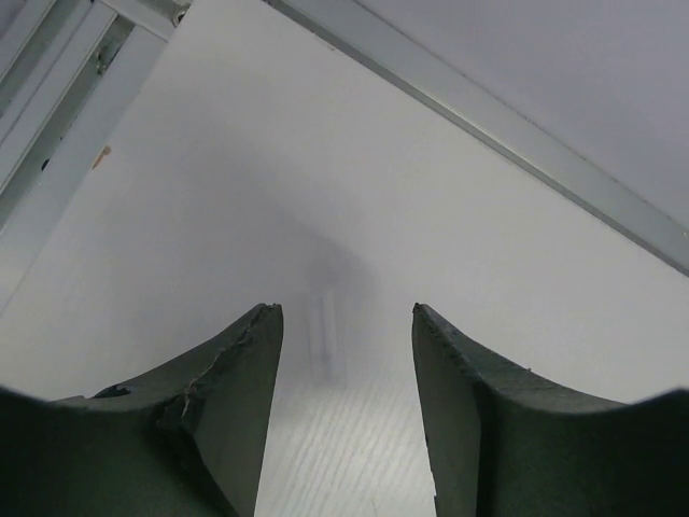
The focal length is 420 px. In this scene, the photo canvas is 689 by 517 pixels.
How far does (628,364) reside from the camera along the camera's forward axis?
224 millimetres

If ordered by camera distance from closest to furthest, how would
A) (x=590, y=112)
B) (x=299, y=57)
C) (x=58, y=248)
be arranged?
(x=58, y=248) → (x=299, y=57) → (x=590, y=112)

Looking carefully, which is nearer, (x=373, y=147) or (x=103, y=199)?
(x=103, y=199)

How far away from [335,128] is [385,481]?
0.16 metres

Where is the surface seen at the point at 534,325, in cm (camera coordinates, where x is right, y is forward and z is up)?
(9.5, 21.0, -3.1)

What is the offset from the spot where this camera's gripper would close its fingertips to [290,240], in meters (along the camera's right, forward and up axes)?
(-0.024, 0.031, 0.027)

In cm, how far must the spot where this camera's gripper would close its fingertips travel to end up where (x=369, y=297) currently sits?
4.1

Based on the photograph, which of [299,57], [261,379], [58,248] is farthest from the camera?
[299,57]

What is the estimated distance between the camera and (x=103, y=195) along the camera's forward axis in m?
0.16

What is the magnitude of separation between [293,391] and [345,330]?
0.111 feet

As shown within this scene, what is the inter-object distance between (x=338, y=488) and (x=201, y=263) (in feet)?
0.37

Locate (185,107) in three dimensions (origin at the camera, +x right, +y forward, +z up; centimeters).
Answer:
(-6.5, 17.2, 6.4)

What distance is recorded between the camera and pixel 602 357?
21.9 centimetres

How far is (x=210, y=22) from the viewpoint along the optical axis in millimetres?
176

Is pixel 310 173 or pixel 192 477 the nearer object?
pixel 192 477

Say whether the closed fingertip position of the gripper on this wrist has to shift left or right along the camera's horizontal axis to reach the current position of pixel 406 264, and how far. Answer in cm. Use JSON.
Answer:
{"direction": "right", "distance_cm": 2.8}

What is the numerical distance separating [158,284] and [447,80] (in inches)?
6.41

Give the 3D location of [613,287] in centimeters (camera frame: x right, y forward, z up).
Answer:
(14.3, 22.3, -1.3)

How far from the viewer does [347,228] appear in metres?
0.19

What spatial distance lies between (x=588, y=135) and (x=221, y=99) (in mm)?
184

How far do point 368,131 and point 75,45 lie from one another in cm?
13.0

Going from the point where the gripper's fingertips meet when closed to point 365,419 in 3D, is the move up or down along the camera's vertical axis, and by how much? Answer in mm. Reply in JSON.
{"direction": "down", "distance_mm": 51}

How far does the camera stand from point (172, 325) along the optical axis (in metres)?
0.17

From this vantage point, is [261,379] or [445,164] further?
[445,164]

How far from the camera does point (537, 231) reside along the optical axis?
0.21 m

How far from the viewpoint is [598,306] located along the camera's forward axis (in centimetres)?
22.0

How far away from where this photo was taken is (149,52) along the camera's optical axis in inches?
6.91
